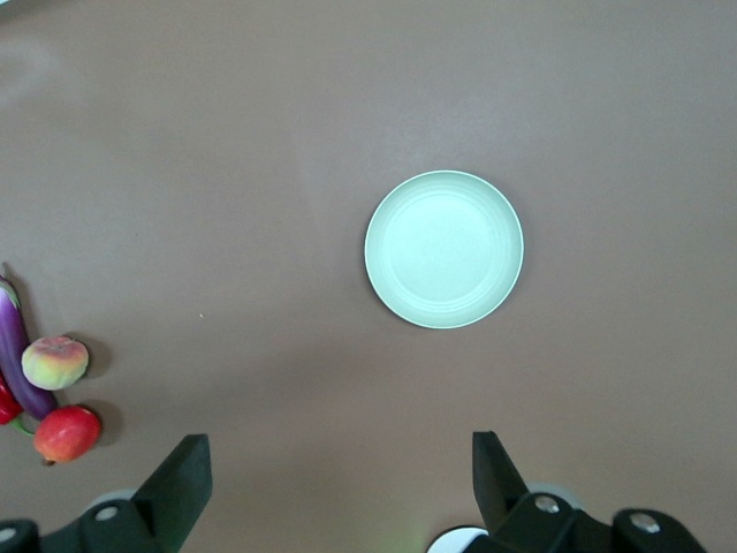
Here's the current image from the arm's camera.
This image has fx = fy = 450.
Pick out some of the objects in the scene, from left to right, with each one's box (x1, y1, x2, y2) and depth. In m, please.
1. purple eggplant: [0, 276, 58, 421], 0.662 m
2. peach: [22, 335, 89, 391], 0.625 m
3. light green plate: [365, 171, 524, 328], 0.649 m

